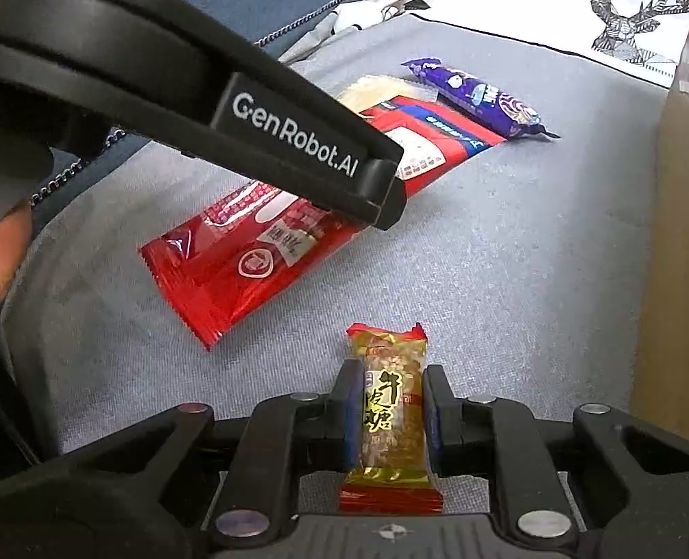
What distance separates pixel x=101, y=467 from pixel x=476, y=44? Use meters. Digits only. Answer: 0.453
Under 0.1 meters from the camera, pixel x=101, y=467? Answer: Yes.
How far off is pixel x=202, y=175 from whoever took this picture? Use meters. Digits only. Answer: 0.297
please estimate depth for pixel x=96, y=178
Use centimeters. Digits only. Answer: 27.1
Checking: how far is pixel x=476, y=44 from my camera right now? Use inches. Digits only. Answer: 16.6
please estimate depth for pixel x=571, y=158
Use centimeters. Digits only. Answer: 30.1
